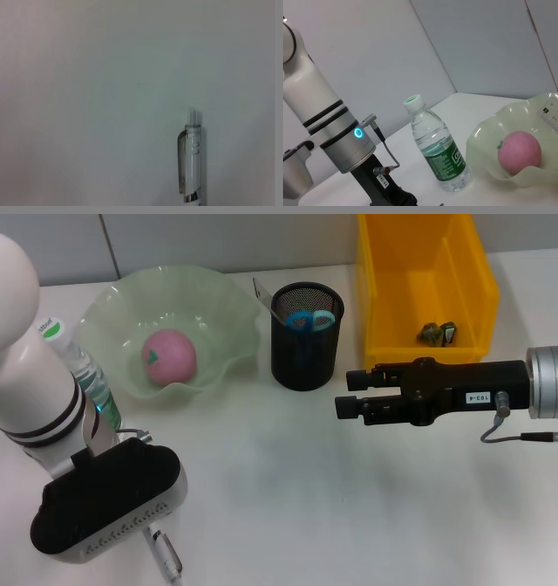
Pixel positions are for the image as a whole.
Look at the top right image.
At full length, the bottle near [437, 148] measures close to 7 inches.
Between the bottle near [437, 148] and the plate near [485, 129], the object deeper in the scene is the plate.
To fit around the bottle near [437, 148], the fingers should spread 2 inches.
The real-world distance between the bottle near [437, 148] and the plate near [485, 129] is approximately 5 inches.
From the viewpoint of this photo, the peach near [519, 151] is 15 inches away.
